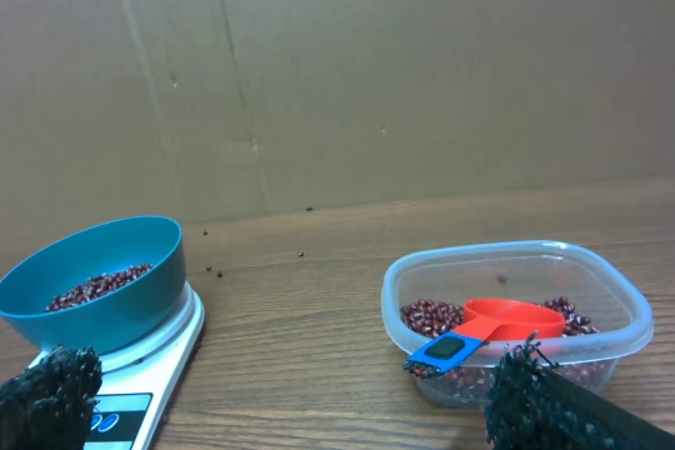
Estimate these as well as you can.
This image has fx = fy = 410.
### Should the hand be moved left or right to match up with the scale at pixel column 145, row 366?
Left.

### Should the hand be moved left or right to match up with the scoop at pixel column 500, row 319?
Right.

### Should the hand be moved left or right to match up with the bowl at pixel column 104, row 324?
Left.

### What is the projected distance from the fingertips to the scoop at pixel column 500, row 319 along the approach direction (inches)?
5.6 inches.

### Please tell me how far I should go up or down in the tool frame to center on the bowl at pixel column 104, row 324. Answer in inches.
Down 5.3 inches.

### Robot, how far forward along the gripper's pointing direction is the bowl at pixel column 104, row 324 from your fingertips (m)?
0.184 metres.

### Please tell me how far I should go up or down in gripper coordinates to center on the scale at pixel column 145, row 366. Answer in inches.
Down 7.3 inches.

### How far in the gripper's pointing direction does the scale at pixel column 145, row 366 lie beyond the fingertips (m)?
0.191 metres.

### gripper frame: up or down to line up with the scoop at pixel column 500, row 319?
Down.

